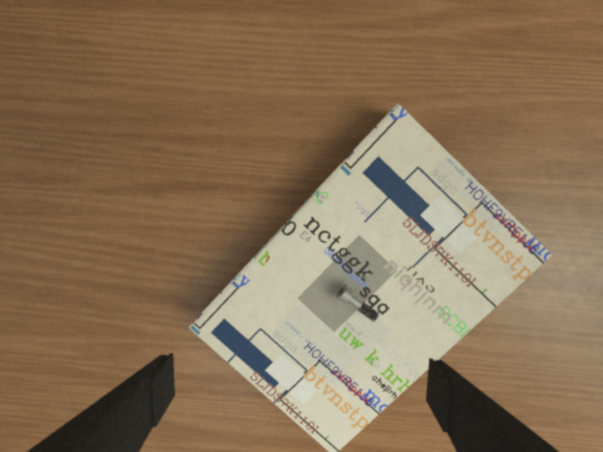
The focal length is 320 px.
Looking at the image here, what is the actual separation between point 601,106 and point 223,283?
31.4 cm

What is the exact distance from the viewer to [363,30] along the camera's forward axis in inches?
9.24

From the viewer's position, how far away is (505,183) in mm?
244

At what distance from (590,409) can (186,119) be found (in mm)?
400

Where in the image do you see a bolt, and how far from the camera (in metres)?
(356, 303), 0.223 metres

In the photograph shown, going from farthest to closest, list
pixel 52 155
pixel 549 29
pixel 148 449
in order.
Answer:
pixel 148 449 > pixel 52 155 > pixel 549 29

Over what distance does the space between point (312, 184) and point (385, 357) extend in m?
0.141

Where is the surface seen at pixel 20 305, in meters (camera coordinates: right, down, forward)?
(-0.239, 0.068, 0.273)

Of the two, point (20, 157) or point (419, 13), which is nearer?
point (419, 13)

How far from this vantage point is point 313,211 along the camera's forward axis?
0.226 meters

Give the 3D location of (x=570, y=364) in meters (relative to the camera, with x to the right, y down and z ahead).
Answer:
(0.217, 0.112, 0.260)

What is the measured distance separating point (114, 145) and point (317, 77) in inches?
6.55

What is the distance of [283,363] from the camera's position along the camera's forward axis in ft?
0.792

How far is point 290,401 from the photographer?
0.245 m

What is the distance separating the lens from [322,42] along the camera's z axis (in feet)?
0.777

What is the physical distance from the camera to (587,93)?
234 millimetres

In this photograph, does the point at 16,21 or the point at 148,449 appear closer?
the point at 16,21

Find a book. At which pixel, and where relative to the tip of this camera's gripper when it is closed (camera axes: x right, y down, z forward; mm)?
[391, 260], offset (64, -32, 107)

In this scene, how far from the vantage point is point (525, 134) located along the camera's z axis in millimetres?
239
